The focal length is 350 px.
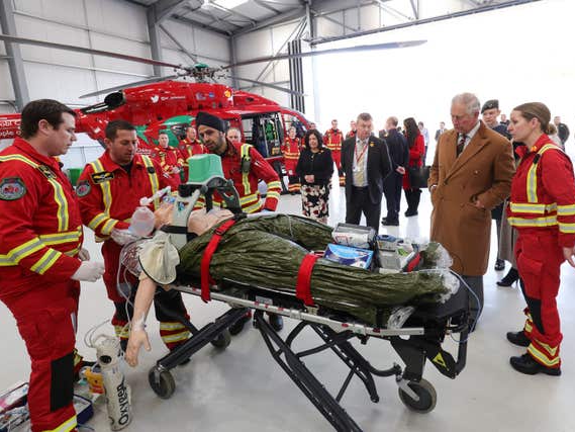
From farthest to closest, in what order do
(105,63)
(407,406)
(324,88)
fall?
(324,88) → (105,63) → (407,406)

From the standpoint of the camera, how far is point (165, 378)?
1.85 metres

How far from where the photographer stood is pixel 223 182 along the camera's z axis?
71.5 inches

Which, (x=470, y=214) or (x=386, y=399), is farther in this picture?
(x=470, y=214)

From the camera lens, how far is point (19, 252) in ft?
4.21

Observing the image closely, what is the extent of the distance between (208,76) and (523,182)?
558cm

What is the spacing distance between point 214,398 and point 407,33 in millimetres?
12055

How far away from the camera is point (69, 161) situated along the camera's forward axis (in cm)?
944

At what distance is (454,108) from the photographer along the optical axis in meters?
2.18

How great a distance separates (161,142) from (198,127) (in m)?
3.91

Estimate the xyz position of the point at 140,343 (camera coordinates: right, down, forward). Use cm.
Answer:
(-60, 52, 141)

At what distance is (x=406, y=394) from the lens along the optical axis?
68.3 inches

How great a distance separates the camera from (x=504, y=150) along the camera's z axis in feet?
7.04

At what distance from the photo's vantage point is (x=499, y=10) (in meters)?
9.69

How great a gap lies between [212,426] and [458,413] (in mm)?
1187

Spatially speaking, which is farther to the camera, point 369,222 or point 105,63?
point 105,63

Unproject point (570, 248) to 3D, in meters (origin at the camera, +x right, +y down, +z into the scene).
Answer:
(1.34, 0.15, 1.72)

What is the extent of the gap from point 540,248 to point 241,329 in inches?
74.6

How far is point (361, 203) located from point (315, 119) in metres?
10.8

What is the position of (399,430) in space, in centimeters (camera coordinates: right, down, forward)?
(51, 98, 163)

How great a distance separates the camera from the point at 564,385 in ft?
6.09

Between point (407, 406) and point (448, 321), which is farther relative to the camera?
point (407, 406)

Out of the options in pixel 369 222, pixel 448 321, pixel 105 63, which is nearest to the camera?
pixel 448 321
